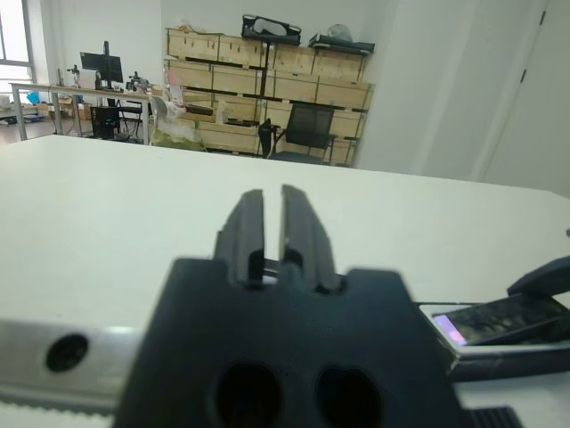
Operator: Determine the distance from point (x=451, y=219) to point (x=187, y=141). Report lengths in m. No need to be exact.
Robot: 2.08 m.
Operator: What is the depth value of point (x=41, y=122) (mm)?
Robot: 3328 mm.
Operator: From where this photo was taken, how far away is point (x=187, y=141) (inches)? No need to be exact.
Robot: 85 in.
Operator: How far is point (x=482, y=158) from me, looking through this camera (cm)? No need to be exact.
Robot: 238 cm.
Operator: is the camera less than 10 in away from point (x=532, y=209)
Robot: No.
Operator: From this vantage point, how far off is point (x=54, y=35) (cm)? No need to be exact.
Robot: 289 cm.
